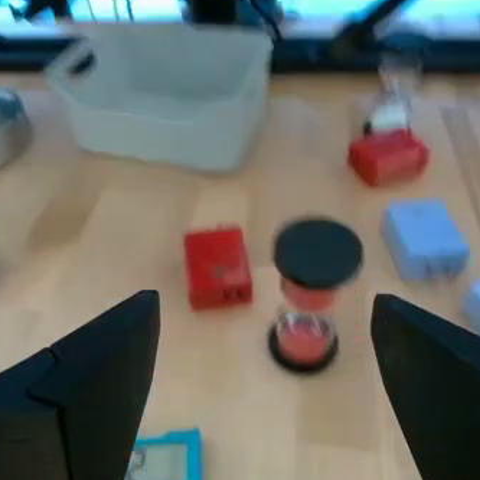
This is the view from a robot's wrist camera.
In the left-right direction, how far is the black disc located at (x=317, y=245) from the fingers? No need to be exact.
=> right: 4 centimetres
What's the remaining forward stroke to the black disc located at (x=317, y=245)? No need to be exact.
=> 13 centimetres
